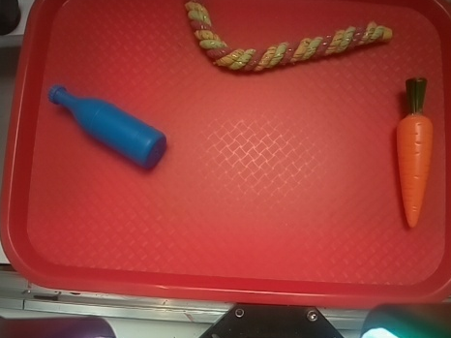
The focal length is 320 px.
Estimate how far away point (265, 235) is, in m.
0.291
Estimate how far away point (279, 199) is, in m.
0.293
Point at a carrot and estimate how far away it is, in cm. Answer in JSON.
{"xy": [414, 163], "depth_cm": 27.4}
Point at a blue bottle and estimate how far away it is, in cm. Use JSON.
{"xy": [109, 129], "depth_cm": 27.4}
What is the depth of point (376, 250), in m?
0.290
